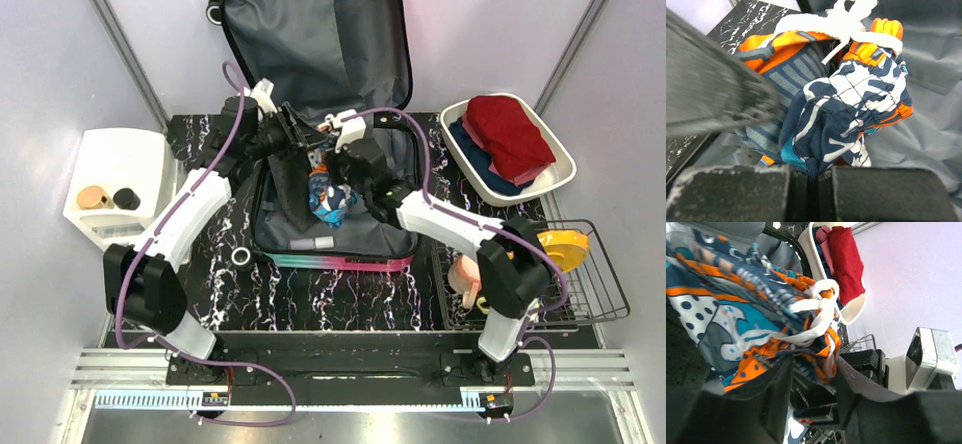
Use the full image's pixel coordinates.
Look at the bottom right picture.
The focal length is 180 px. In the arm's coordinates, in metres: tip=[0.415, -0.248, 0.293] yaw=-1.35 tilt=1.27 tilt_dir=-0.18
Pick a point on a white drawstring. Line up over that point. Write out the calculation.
White drawstring: at (824, 312)
Spot straight below the gripper: (700, 363)
Offset right in the picture ≈ -0.014 m, after correcting for the viewing angle (in raw pixels, the point is right of the landing spot)
Offset up in the picture ≈ 0.031 m
Picture right, in the arm's axes = (cos(yaw), sin(yaw)) = (cos(-1.35), sin(-1.35)) = (0.219, -0.976)
Picture up, in the arm's axes = (-sin(yaw), cos(yaw)) = (0.976, 0.219)
Move = offset right × picture right + offset up × picture up = -0.014 × (0.219, -0.976) + 0.031 × (0.976, 0.219) = (0.027, 0.020) m
Goal = tip + move = (0.415, -0.248) + (0.027, 0.020) = (0.442, -0.228) m
Length of the move = √(0.027² + 0.020²) = 0.034 m
Lined up before the move (within 0.02 m)? 0.034 ≥ 0.02, so no
